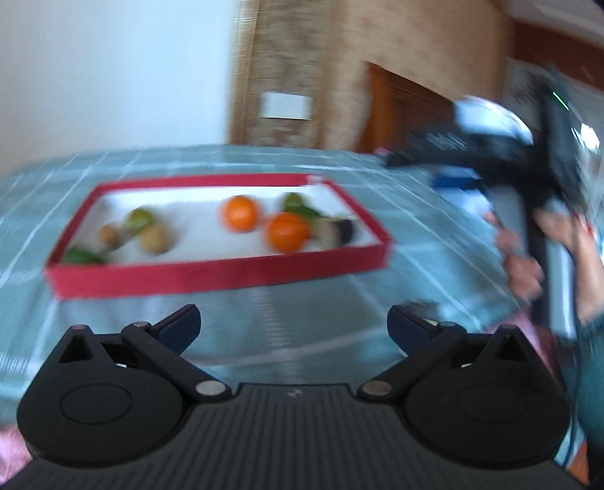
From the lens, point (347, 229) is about 28.0 centimetres away.
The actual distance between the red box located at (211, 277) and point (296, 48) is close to 91.4 centimetres.
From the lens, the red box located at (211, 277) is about 20.2 centimetres away.
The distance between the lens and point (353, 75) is 105.1 centimetres.
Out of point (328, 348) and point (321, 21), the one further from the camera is point (321, 21).
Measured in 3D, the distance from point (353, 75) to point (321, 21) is 31.3 centimetres.
